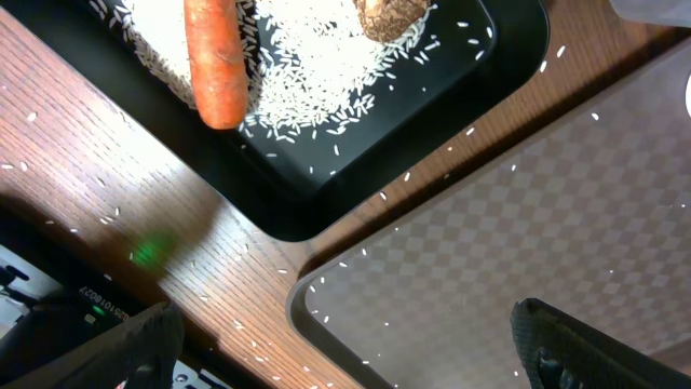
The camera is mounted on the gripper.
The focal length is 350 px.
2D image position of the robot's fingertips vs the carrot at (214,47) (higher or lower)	Lower
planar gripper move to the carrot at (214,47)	Left 6.6 centimeters; up 6.2 centimeters
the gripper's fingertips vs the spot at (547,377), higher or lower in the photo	Higher
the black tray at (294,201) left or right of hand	Left
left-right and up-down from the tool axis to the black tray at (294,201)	Left 3.7 centimeters; down 3.8 centimeters
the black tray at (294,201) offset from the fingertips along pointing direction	14.4 centimeters
